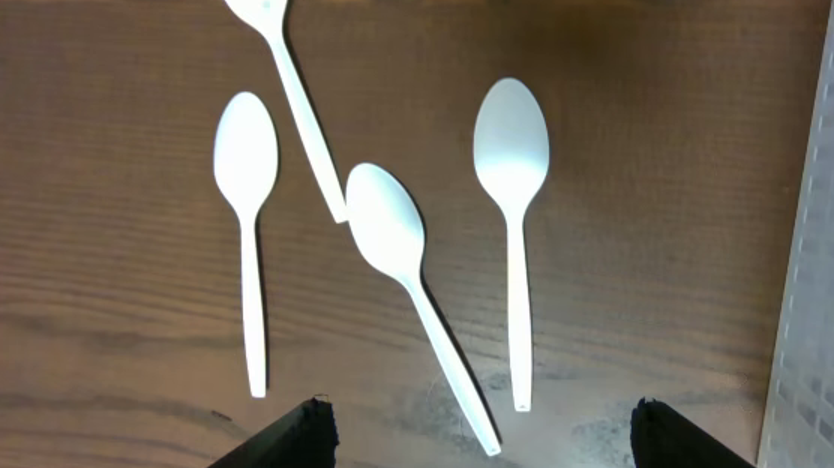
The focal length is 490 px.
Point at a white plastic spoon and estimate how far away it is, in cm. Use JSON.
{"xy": [245, 140], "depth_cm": 26.2}
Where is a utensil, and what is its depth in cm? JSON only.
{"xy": [512, 149], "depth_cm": 24.2}
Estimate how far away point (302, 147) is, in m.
0.260
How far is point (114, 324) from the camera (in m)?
0.288
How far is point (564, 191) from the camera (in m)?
0.243
